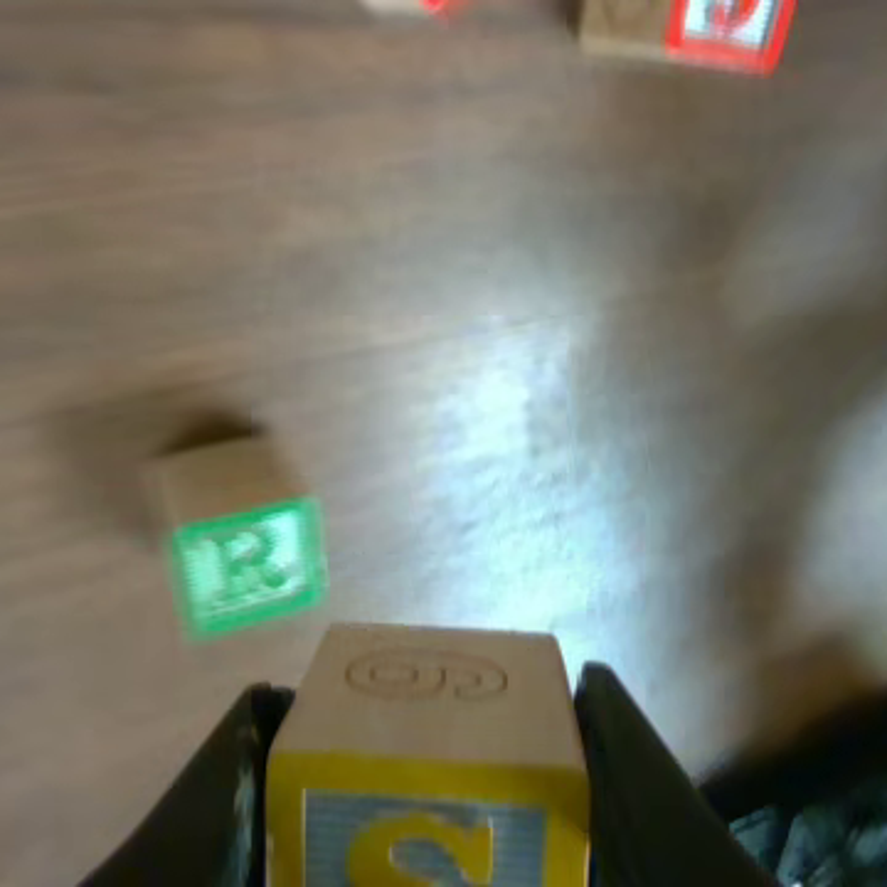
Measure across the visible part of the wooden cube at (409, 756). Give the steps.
Physical span ≈ 2.8 cm
Endpoints: (272, 756), (582, 756)
Span in pixels = 582 - 272 = 310 px
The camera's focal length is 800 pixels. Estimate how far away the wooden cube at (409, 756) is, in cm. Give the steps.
Distance = focal length · physical span / span in pixels = 800 · 2.8 / 310 = 7.2 cm
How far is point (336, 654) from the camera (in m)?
0.093
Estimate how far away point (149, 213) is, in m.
0.163
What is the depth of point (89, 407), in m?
0.177
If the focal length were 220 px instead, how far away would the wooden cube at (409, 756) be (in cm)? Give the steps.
Distance = focal length · physical span / span in pixels = 220 · 2.8 / 310 = 2.0 cm
